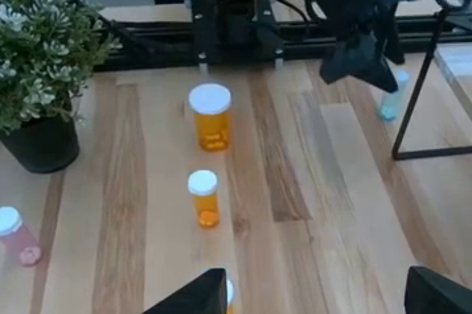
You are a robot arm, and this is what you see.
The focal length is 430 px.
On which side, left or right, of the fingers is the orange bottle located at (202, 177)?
left
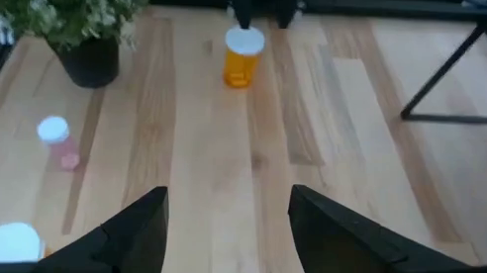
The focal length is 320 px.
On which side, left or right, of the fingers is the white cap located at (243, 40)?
right
